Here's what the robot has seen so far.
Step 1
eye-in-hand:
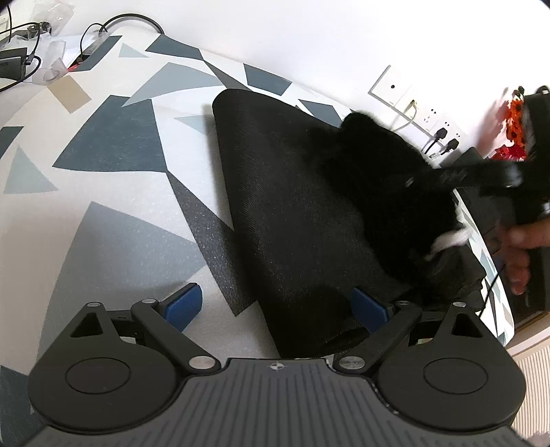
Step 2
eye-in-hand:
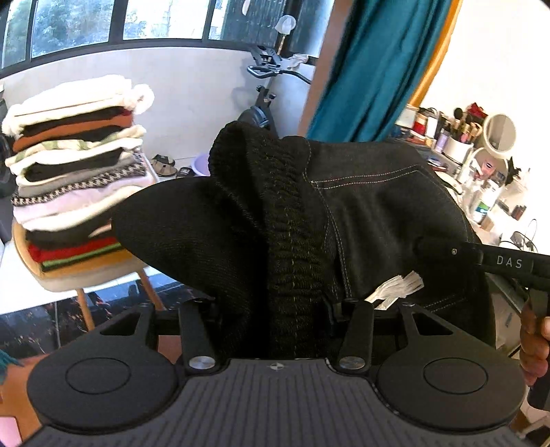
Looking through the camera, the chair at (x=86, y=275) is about 60.2 cm away.
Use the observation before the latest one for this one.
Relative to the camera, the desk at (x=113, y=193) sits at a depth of 16.8 cm.
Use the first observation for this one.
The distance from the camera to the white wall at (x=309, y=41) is 41.8 cm.
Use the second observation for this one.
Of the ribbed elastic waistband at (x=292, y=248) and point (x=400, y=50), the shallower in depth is the ribbed elastic waistband at (x=292, y=248).
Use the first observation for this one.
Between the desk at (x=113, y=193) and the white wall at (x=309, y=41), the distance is 46.8 cm.
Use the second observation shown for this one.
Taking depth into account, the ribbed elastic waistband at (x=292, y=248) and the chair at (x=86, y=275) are 78.0 cm apart.
